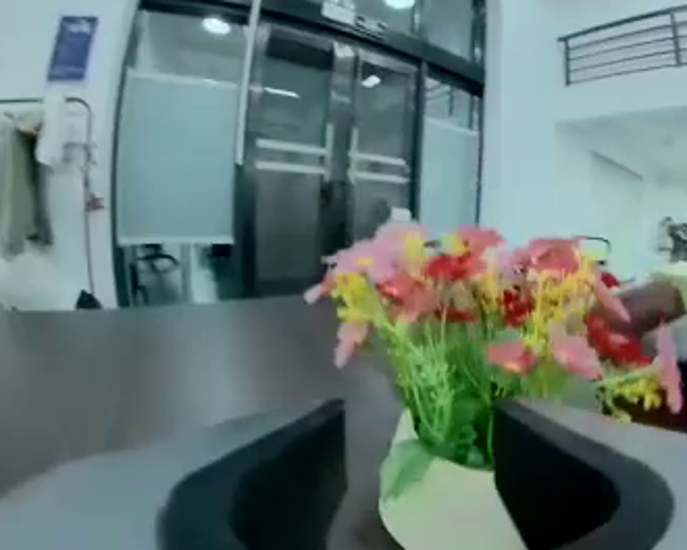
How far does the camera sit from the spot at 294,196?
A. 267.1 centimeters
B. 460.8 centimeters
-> A
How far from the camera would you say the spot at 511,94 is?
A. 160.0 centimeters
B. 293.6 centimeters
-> B
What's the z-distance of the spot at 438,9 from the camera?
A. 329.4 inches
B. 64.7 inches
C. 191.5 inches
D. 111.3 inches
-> D
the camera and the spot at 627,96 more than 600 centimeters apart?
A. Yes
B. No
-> B
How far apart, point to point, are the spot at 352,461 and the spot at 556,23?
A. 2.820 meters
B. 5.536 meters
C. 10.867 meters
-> B
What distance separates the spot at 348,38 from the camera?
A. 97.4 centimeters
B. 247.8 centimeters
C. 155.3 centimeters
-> B
